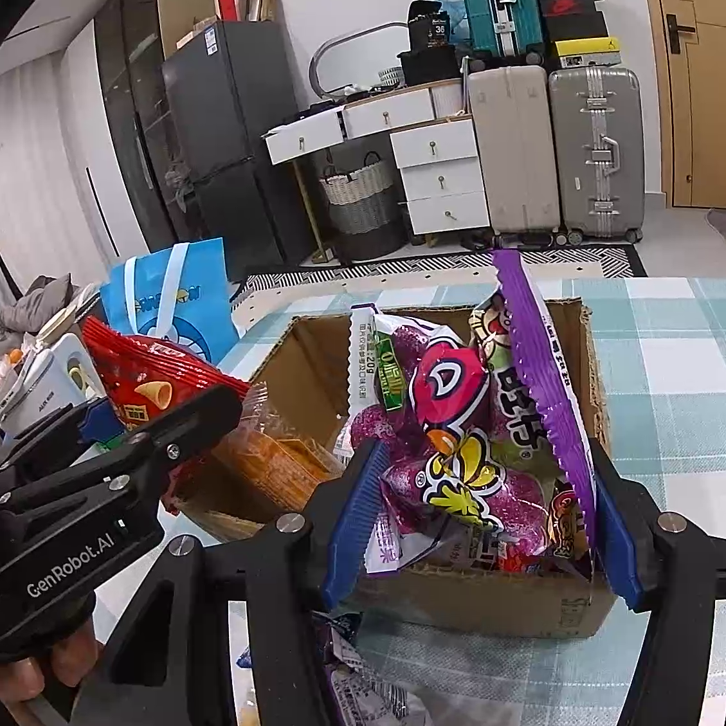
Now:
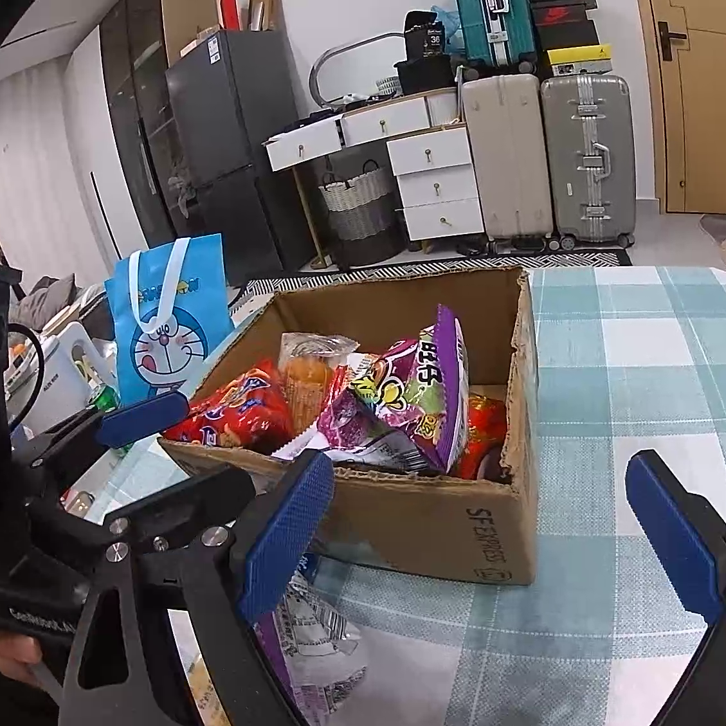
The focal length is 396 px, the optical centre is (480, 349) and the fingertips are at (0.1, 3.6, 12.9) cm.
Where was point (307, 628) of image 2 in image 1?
[365, 698]
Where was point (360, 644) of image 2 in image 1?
[426, 717]
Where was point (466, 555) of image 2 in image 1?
[537, 622]
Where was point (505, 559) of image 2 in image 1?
[579, 624]
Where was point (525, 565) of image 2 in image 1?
[596, 625]
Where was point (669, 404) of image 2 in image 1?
[714, 436]
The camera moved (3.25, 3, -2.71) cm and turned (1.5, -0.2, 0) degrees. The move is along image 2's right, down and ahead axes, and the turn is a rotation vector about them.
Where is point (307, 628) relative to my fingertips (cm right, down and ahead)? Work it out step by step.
In image 1: (365, 698)
Lens distortion: too large to triangulate
Estimated depth ≈ 12.2 cm
Right of the camera ≈ -7.2 cm
Down from the camera ≈ 11.6 cm
From the fingertips = (right, down, depth) - fingertips = (-7.2, 11.6, 12.2) - (0.1, 3.6, 12.9) = (-7.3, 8.0, -0.7) cm
If I closed now, would that point be between the fingertips? no
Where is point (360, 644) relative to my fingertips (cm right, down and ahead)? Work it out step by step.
In image 1: (426, 717)
Lens distortion: too large to triangulate
Estimated depth ≈ 14.2 cm
Right of the camera ≈ -5.7 cm
Down from the camera ≈ 13.9 cm
From the fingertips = (right, down, depth) - fingertips = (-5.7, 13.9, 14.2) - (0.1, 3.6, 12.9) = (-5.8, 10.3, 1.3) cm
If I closed now, would that point be between the fingertips? no
